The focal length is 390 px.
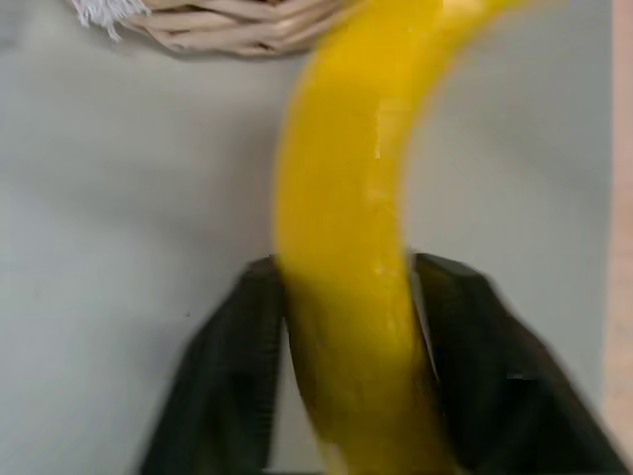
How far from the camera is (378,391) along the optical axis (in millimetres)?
73

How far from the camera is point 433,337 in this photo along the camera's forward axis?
80 mm

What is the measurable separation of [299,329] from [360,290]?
0.052ft

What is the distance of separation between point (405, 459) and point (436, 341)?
22 millimetres

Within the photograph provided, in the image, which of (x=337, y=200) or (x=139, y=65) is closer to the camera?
(x=337, y=200)

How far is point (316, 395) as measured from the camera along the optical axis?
0.255ft

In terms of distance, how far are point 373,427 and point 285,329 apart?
25mm

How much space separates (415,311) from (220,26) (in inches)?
4.16

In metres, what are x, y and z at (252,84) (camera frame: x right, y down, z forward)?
(-0.020, -0.050, 0.126)

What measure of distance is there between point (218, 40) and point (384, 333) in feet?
0.351

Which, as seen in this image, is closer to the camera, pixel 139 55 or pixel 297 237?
pixel 297 237

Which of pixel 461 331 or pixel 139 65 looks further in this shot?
pixel 139 65

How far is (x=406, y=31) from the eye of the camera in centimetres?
8.5

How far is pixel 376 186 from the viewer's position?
80mm

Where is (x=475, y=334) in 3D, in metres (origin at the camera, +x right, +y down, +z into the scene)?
(0.027, 0.016, 0.065)

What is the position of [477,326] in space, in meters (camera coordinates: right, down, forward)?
(0.027, 0.015, 0.066)

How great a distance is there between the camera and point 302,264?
80 mm

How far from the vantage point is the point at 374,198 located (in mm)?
79

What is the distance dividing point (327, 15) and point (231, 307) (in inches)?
3.74

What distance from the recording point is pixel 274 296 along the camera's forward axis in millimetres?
75

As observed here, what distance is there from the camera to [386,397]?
0.237ft
